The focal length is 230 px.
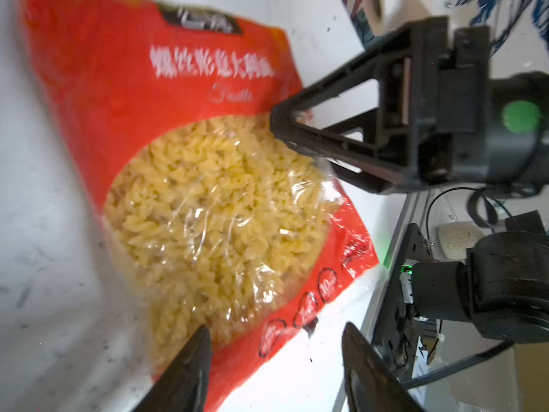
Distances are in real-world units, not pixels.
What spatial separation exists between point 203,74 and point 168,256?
91 millimetres

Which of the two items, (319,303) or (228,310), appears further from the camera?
(319,303)

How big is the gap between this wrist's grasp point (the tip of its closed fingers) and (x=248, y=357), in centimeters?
4.2

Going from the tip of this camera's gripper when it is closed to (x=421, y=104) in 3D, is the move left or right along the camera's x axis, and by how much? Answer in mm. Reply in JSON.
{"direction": "right", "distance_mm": 64}

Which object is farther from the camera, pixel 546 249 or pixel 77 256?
pixel 546 249

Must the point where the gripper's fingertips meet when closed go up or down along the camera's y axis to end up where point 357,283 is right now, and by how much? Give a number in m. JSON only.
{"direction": "down", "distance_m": 0.029}

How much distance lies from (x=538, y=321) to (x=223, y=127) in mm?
283

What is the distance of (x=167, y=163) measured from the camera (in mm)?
113

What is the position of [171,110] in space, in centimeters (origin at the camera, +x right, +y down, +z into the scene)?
(-5.1, -4.4, 11.4)

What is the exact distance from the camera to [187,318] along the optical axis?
0.12m

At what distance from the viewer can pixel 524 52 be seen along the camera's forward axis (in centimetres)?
34.9

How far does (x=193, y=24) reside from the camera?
0.393 ft

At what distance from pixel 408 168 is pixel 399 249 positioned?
26.3 centimetres

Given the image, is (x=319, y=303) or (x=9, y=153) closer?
(x=9, y=153)

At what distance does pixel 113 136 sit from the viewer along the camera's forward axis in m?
0.10

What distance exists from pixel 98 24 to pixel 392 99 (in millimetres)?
137

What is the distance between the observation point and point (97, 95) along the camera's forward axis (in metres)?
0.10

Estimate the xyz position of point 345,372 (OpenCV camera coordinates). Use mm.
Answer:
(28, 60, 91)

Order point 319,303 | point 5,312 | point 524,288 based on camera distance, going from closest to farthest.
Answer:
point 5,312 → point 319,303 → point 524,288

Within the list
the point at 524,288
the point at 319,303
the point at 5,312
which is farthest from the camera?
the point at 524,288

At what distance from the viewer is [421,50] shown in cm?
9.9

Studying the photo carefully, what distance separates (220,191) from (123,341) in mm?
86

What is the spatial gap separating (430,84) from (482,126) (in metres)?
0.03

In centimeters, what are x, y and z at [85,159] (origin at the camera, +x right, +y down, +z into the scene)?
(-8.4, -1.9, 10.3)

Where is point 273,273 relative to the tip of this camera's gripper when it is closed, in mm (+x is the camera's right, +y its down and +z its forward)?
(0, -11, 44)

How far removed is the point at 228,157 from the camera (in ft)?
0.43

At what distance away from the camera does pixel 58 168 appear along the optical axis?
0.370 feet
